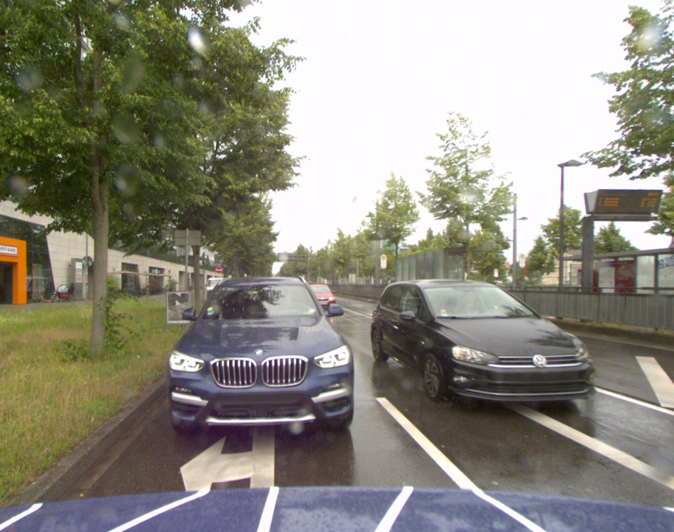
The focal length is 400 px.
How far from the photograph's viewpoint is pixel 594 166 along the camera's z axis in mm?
10442

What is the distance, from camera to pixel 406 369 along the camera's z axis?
20.1 ft

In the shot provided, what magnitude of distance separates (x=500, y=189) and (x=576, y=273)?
43.4 feet

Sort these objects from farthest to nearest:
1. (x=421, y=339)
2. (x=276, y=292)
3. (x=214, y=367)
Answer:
(x=421, y=339) → (x=276, y=292) → (x=214, y=367)

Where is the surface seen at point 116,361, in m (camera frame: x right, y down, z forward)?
(-3.92, 1.66, 6.35)

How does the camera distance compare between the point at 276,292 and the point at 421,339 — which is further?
the point at 421,339

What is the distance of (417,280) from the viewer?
23113mm

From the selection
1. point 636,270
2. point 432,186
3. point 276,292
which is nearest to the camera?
point 276,292

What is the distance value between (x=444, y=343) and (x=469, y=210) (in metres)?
12.9

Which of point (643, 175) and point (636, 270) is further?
point (636, 270)

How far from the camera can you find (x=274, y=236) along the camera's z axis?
3609 centimetres

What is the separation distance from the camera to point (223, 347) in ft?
12.7

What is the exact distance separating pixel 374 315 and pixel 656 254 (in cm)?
2087

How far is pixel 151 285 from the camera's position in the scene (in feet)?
154

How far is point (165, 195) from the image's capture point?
8.81 meters

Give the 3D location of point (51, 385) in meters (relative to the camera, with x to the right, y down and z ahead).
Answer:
(-3.87, 1.60, 4.70)

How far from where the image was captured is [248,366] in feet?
11.2

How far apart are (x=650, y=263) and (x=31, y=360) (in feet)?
94.7

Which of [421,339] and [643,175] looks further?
[643,175]

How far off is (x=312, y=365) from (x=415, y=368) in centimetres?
264

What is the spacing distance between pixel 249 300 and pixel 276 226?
32640 millimetres

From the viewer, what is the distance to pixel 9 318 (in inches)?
452

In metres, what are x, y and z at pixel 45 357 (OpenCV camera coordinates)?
(-5.71, 1.76, 6.80)
